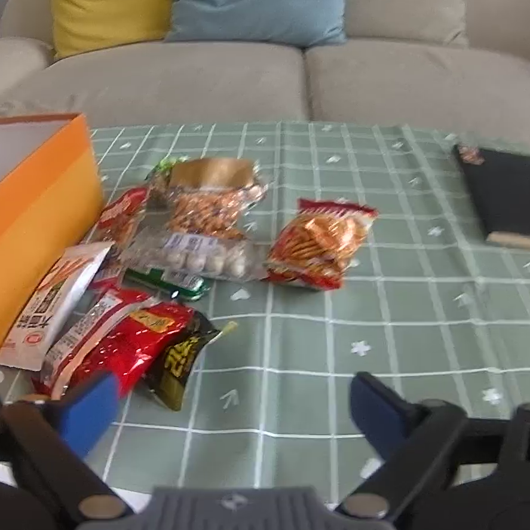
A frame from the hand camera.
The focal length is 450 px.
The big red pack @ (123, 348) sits 285 mm from the camera.
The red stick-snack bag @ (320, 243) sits 344 mm from the camera.
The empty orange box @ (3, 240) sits 328 mm from the camera.
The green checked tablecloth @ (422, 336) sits 324 mm from the camera.
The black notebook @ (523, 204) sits 427 mm from the camera.
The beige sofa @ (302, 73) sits 840 mm from the camera.
